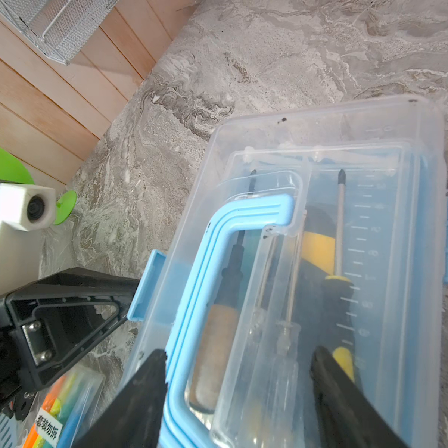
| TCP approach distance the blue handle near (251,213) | 6.5 centimeters |
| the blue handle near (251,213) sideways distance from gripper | right: 0.9 centimeters |
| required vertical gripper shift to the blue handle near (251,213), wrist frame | up: 2.7 centimeters |
